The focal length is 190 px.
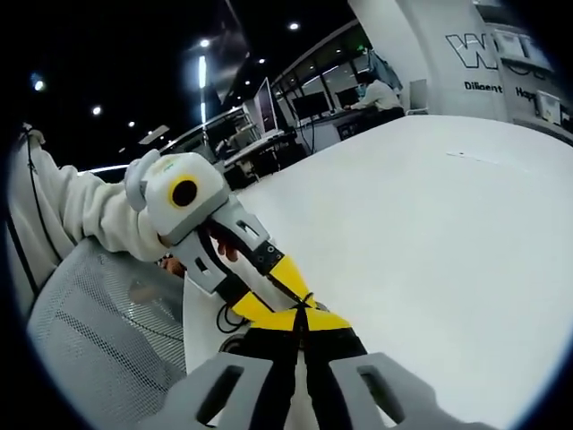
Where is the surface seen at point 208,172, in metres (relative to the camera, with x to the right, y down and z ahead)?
(-0.073, -0.040, 0.144)

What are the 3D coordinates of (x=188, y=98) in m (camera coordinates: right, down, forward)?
(-2.343, -2.696, 3.052)

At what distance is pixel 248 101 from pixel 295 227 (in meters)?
5.545

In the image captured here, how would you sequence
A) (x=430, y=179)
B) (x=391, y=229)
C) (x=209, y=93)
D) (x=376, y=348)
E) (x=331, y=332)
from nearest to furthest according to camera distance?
1. (x=331, y=332)
2. (x=376, y=348)
3. (x=391, y=229)
4. (x=430, y=179)
5. (x=209, y=93)

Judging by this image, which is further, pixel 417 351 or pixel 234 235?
pixel 234 235

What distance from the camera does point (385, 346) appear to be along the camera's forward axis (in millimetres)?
103

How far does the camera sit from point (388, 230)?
20.3 cm

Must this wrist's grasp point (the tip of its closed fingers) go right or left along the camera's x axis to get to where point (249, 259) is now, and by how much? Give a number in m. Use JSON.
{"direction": "left", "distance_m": 0.043}

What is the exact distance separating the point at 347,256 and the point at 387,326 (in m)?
0.093

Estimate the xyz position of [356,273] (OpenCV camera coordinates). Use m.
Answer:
(0.061, 0.052, 0.174)

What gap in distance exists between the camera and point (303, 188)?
41.4 cm

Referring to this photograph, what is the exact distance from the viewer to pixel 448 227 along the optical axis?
0.531ft

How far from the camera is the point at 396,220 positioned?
21.1 centimetres

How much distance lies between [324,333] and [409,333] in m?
0.082

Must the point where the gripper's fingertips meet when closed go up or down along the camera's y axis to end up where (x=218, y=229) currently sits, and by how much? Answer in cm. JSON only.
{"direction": "up", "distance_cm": 5.3}

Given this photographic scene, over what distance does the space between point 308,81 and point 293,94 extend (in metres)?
0.636

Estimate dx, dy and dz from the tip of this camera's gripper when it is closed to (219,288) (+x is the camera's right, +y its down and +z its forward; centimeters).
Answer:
(-6.3, -0.8, 0.9)

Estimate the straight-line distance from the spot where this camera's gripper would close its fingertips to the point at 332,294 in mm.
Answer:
51

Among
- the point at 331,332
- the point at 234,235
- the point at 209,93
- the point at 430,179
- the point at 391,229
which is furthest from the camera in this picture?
the point at 209,93

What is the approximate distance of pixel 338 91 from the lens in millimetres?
2827

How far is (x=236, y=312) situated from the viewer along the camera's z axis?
12.6cm

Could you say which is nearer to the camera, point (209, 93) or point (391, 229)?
point (391, 229)

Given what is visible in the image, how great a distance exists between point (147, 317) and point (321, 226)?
0.957ft

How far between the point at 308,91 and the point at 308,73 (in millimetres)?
461

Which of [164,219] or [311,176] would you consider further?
[311,176]

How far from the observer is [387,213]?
229 mm

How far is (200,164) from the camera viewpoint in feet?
0.447
